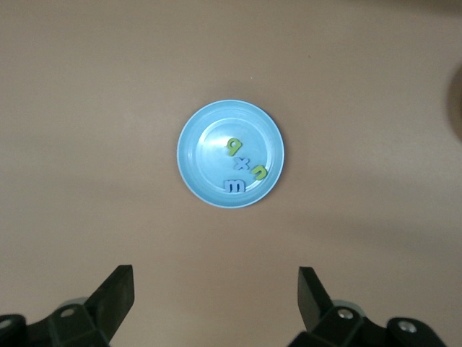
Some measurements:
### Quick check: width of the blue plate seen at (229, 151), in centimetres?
19.9 centimetres

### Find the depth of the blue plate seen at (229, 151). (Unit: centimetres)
53.4 centimetres

